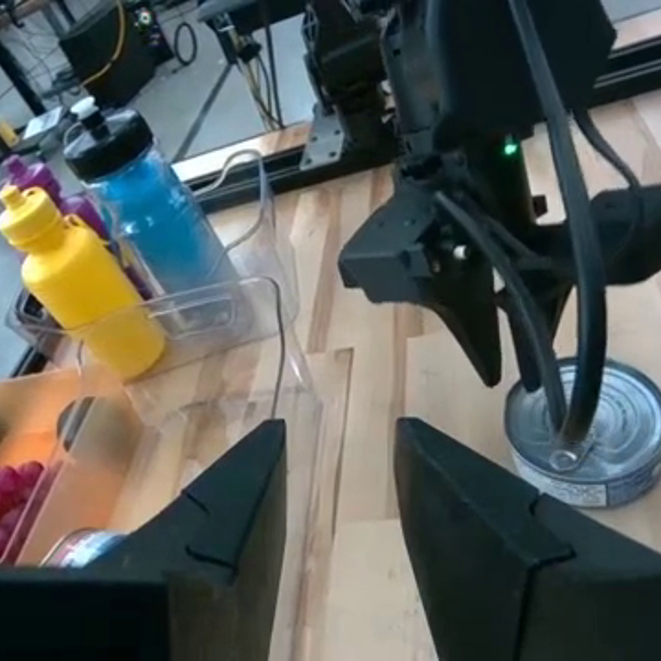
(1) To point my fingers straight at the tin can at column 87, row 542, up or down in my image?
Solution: down
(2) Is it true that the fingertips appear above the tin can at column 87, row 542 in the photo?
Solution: yes
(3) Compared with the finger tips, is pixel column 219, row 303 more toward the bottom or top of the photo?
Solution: top
